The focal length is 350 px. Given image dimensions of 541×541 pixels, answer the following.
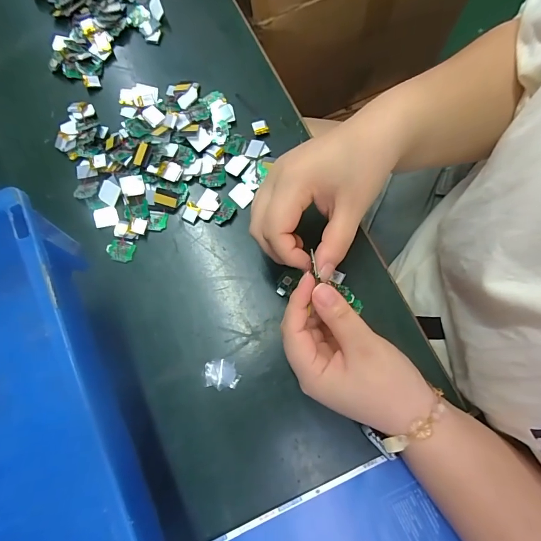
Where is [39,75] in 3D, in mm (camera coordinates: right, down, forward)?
(-256, -208, 409)

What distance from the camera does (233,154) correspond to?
14.55 inches

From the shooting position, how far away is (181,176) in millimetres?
357

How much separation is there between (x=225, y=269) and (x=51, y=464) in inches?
8.09

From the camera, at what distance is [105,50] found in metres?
0.41

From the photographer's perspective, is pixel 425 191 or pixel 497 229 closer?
pixel 497 229

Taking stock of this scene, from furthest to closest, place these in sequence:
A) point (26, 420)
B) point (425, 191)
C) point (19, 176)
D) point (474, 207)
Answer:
point (425, 191) → point (19, 176) → point (474, 207) → point (26, 420)

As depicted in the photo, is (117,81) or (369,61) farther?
(369,61)

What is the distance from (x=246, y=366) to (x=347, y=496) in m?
0.14

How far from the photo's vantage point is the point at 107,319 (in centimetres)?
31.5

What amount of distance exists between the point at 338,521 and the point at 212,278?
9.32 inches

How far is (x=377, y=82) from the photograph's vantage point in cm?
68.6

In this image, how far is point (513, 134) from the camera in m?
0.28

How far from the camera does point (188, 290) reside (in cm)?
32.9

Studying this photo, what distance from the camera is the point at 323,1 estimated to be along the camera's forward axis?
491 millimetres

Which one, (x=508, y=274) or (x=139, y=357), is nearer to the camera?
(x=508, y=274)

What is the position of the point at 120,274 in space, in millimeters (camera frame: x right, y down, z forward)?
(-144, 6, 330)

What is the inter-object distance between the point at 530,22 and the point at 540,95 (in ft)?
0.24

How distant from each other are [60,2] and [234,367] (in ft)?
1.44

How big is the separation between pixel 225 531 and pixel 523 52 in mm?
444

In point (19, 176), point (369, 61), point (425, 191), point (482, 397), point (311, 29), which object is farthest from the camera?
point (369, 61)

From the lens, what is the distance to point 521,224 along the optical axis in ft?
0.75

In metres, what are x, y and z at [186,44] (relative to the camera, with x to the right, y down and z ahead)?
(-0.093, -0.239, 0.416)
